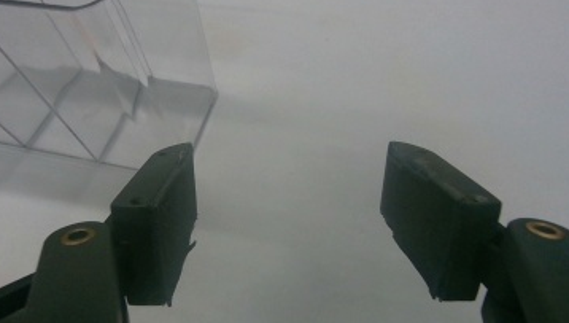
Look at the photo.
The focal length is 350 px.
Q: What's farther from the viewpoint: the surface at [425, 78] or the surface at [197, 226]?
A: surface at [425, 78]
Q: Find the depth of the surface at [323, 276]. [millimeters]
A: 135
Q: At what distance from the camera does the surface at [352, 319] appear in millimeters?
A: 127
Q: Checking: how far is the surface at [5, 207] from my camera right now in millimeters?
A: 150
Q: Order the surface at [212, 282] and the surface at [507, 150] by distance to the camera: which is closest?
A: surface at [212, 282]
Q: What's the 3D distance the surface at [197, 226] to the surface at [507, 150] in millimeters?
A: 147
